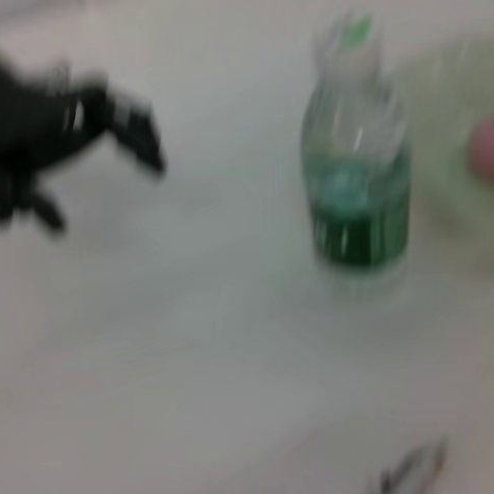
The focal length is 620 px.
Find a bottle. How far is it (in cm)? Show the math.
Location: (354, 146)
Edge pixels: (301, 155), (406, 141)
Apparent size = sqrt((406 - 301)^2 + (155 - 141)^2) = 106 px
Physical size ≈ 5.5 cm
Distance = focal length * physical size / apparent size = 620 * 5.5 / 106 = 32.2 cm
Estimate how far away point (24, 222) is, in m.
0.491
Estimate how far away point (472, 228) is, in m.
0.420
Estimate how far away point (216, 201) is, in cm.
48.1
